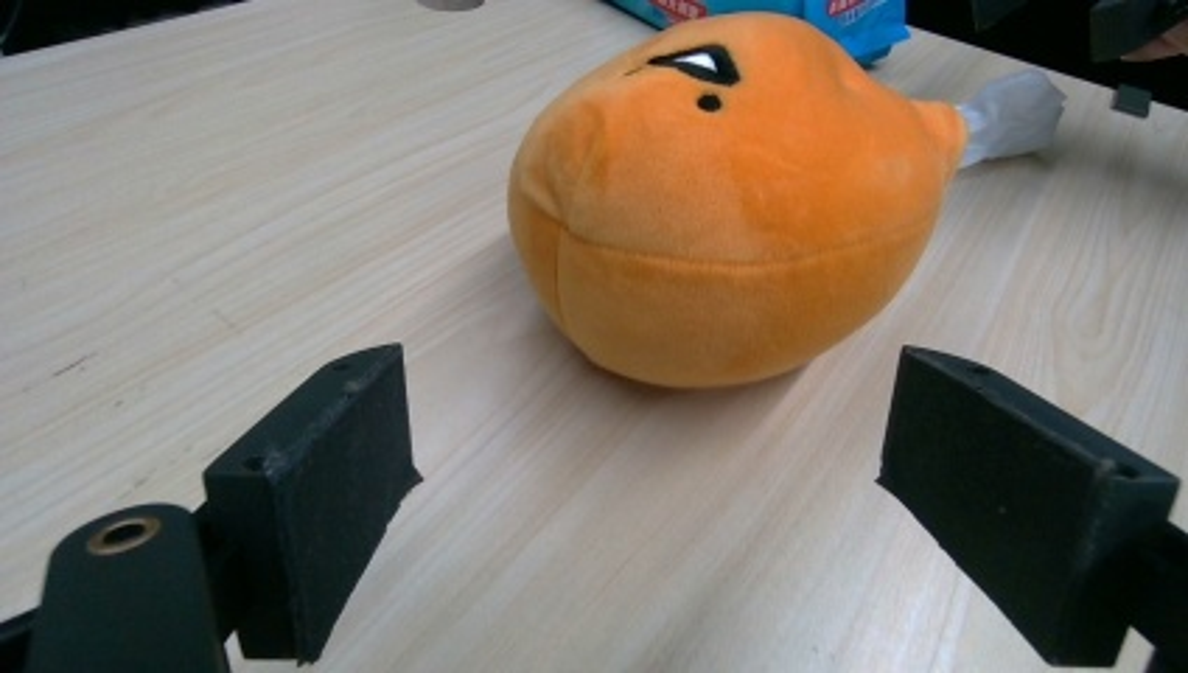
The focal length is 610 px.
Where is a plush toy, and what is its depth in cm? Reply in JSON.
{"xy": [732, 175], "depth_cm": 14.1}
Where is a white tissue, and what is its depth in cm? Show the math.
Position in the image: (1012, 113)
Endpoints: (1001, 79), (1017, 153)
Span in the image = sqrt((1017 - 1001)^2 + (153 - 79)^2) = 76 px
Physical span: about 4.2 cm
Depth = focal length * physical span / span in the image = 610 * 4.2 / 76 = 33.7 cm
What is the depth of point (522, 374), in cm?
21.3
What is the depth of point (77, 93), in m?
0.317
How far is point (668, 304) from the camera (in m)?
0.152
